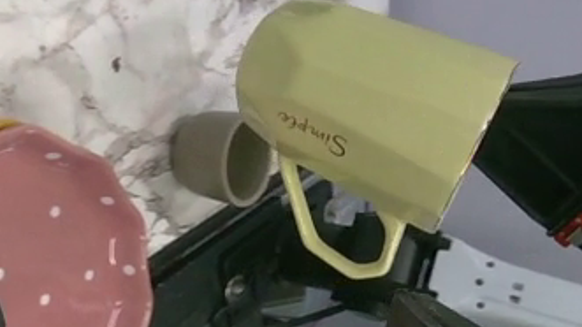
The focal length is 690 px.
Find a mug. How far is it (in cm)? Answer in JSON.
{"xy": [371, 101], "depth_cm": 28.5}
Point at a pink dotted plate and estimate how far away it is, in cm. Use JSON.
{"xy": [16, 211], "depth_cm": 33.2}
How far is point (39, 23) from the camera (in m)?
0.382
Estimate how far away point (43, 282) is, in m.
0.352
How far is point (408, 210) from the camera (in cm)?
29.8
